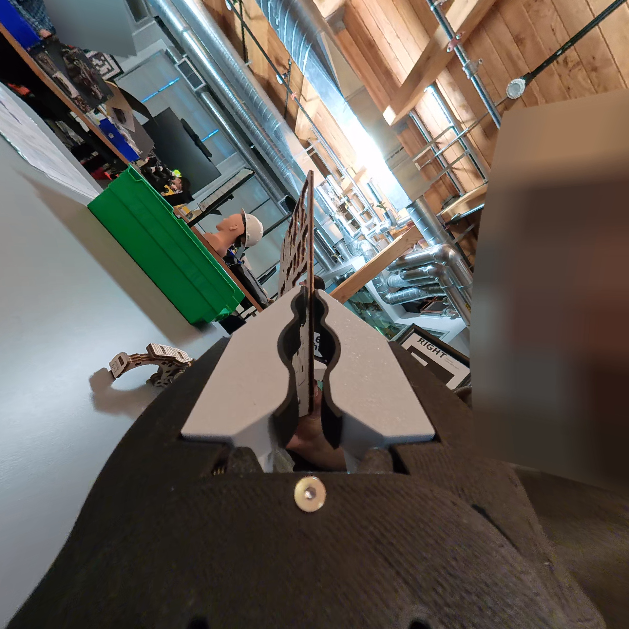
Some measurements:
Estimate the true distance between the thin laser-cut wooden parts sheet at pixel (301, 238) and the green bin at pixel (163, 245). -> 39.7 cm.
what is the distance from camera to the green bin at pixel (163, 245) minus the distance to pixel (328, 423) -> 39.1 cm.
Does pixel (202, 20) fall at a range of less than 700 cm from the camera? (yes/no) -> Yes.
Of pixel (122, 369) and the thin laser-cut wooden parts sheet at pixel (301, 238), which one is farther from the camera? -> Pixel (122, 369).
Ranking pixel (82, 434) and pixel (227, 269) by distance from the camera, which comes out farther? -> Pixel (227, 269).
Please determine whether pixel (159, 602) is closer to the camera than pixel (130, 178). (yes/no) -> Yes.
